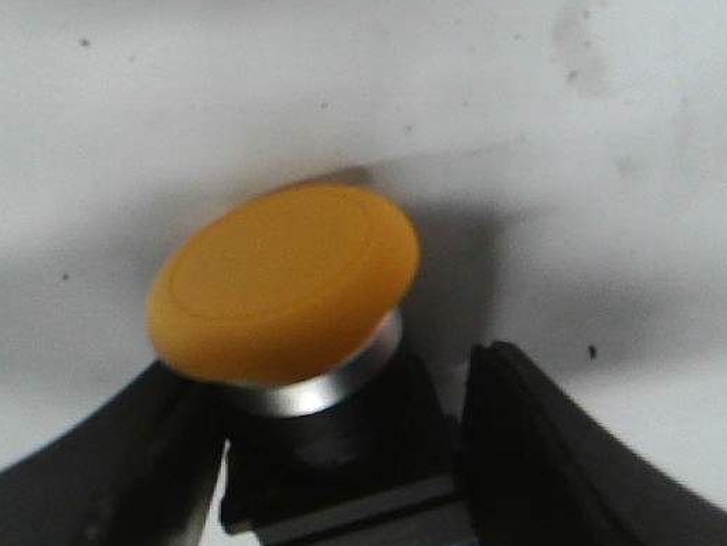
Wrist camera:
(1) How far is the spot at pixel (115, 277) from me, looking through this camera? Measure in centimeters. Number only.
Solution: 11.3
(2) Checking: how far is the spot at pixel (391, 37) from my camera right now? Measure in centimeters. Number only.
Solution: 10.0
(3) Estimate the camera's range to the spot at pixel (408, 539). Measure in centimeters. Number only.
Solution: 11.0
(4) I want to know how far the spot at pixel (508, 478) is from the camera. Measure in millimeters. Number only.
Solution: 101
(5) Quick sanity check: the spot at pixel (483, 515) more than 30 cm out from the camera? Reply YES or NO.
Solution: NO
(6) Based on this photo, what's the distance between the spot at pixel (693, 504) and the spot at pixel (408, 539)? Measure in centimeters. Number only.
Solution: 4.7
